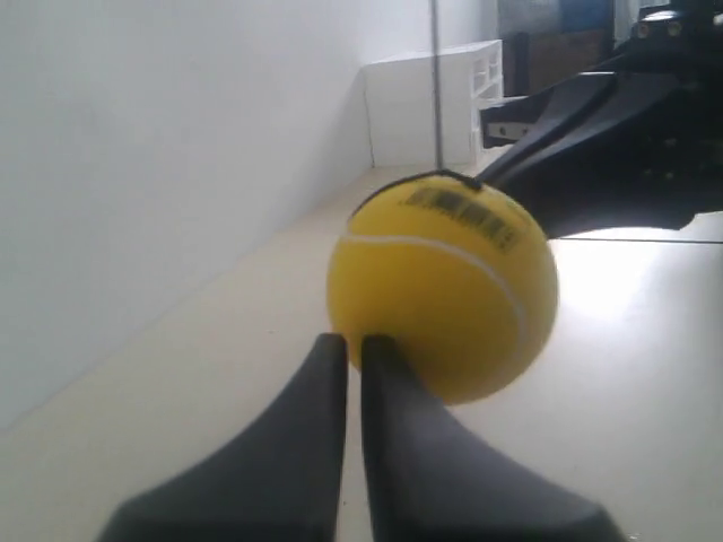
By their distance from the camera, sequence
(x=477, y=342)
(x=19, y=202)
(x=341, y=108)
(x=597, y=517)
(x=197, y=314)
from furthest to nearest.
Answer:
(x=341, y=108), (x=197, y=314), (x=19, y=202), (x=477, y=342), (x=597, y=517)

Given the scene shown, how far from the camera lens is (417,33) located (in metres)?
1.439

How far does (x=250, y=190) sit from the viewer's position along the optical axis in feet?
2.744

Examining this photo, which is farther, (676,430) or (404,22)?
(404,22)

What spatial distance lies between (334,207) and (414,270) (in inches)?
35.64

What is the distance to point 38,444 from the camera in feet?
1.630

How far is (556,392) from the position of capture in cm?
46.4

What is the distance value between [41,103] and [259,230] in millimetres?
383

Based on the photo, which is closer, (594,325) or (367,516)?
(367,516)

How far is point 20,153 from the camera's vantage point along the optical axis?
0.513 m

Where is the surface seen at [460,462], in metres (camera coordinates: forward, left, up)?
(0.065, -0.012, -0.025)

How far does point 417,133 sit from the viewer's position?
1208 mm

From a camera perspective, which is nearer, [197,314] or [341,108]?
[197,314]

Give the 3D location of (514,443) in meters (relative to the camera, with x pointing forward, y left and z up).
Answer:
(0.417, -0.116, -0.147)

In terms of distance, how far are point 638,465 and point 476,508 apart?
0.397 metres

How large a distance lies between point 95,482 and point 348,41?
35.20 inches

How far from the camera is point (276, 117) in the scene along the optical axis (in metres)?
0.887

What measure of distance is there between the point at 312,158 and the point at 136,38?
0.417m

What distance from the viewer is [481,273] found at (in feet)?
0.375

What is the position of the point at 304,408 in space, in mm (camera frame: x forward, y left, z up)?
(83, 8, -24)

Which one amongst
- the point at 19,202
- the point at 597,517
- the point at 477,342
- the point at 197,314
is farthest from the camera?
the point at 197,314

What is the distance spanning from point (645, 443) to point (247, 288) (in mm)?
498

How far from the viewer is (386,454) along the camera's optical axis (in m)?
0.069
